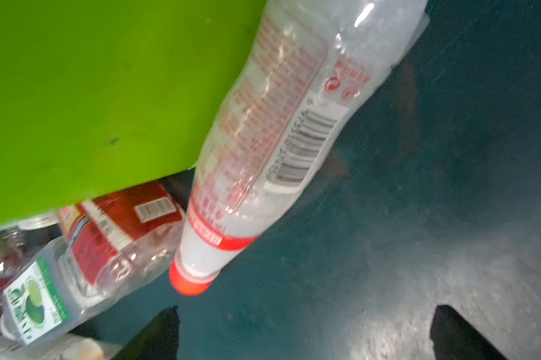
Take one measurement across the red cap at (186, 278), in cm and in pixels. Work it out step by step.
True span ≈ 2.5 cm
Edges: (170, 266), (202, 291)
Span in the image = √((202 - 170)² + (291 - 266)²) = 41 px
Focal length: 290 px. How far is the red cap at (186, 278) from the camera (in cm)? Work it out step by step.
Distance = focal length · true span / span in the image = 290 · 2.5 / 41 = 17.7 cm
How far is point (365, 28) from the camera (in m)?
0.088
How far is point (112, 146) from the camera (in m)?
0.122
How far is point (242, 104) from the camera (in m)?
0.116
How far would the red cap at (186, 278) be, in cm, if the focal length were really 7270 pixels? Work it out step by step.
Distance = focal length · true span / span in the image = 7270 · 2.5 / 41 = 443.3 cm
